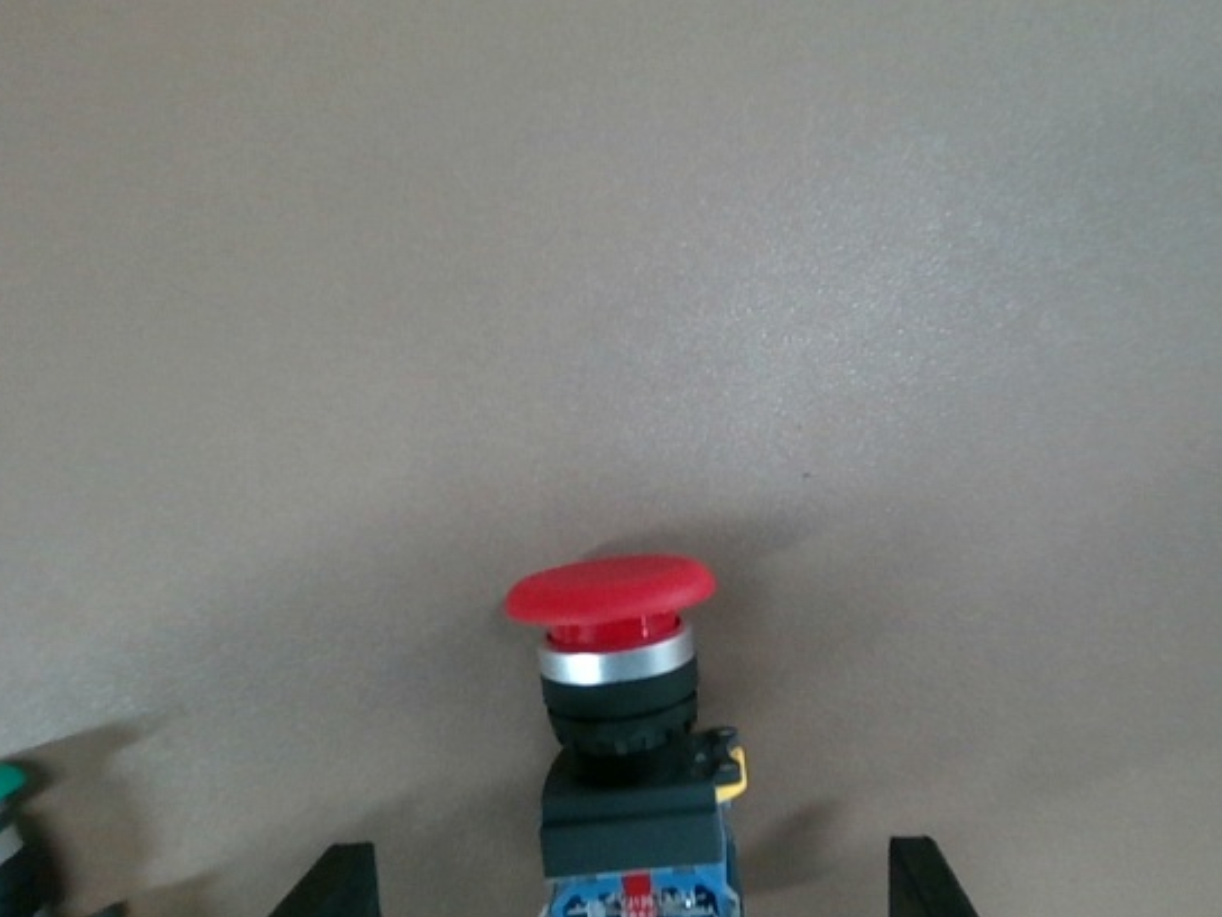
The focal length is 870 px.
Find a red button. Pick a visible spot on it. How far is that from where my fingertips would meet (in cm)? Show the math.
Where the fingertips would meet: at (634, 855), depth: about 16.4 cm
Red button: at (604, 604), depth: about 15.6 cm
Forward = object depth - fingertip depth = 15.6 - 16.4 = -0.8 cm
Right of the fingertips: about -0.5 cm
Down from the fingertips: about -4.8 cm
Distance = sqrt(forward^2 + right^2 + down^2) = sqrt((-0.8)^2 + (-0.5)^2 + (-4.8)^2) = 4.9 cm
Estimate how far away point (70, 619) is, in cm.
18.2
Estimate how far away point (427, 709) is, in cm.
18.3
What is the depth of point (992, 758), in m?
0.181
